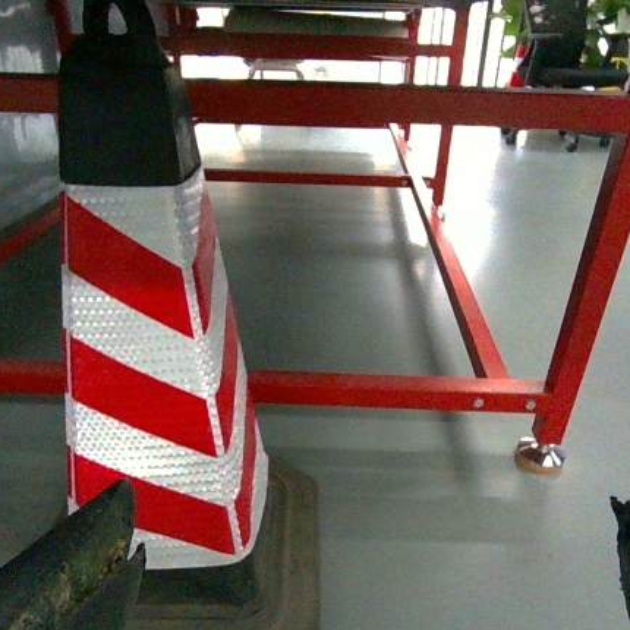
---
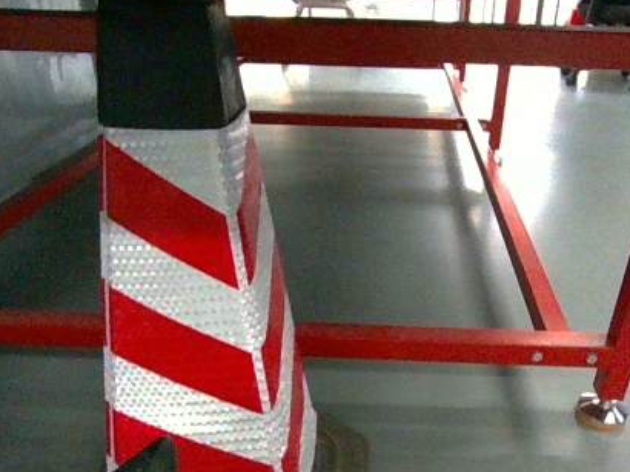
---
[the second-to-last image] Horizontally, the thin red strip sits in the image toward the left.
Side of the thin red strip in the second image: left.
